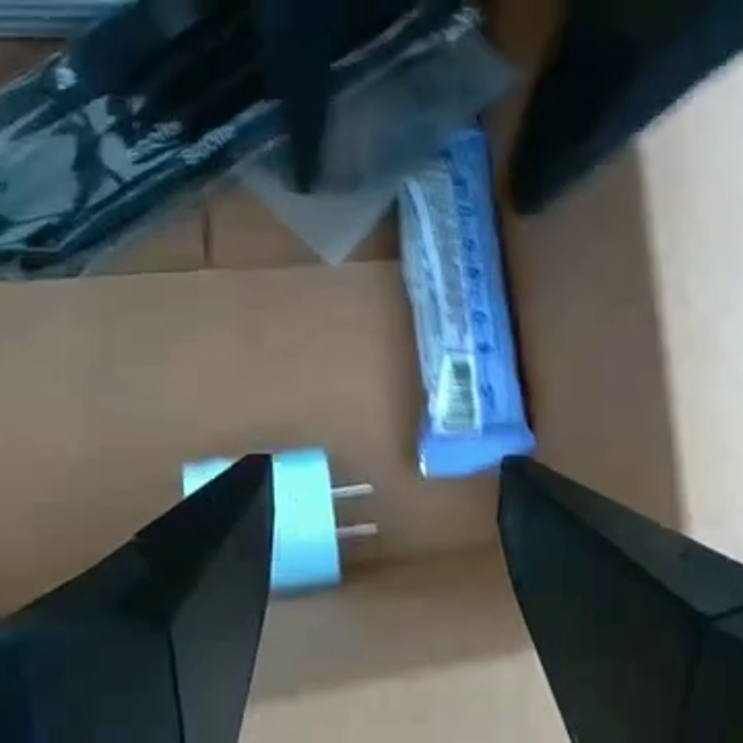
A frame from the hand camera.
The longest side of the bar is approximately 4.1 inches.
To grasp the bar, the gripper must open about 1.3 inches.
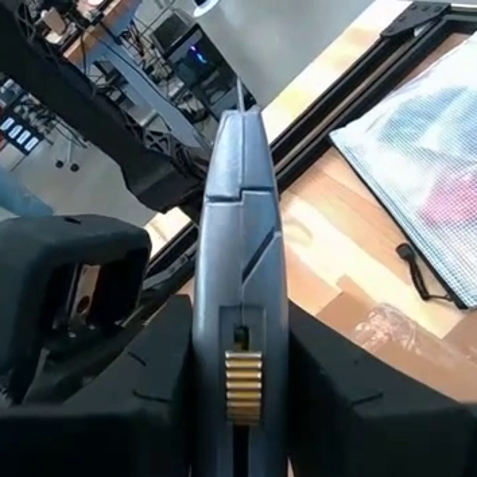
The longest side of the brass slider is approximately 0.5 inches.
